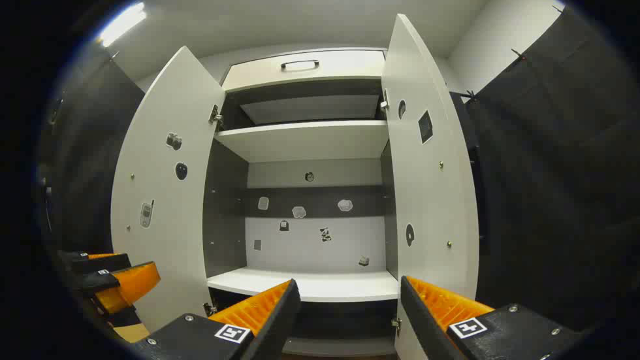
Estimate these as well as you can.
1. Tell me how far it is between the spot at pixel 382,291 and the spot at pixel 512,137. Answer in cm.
~99.5 centimetres
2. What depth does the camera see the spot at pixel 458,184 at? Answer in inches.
~6.6 inches
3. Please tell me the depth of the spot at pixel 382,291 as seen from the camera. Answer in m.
~0.415 metres
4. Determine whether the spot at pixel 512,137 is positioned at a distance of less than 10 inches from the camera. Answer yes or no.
no
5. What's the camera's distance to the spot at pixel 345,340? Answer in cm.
~41.4 centimetres
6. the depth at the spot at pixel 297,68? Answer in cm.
~55.3 centimetres
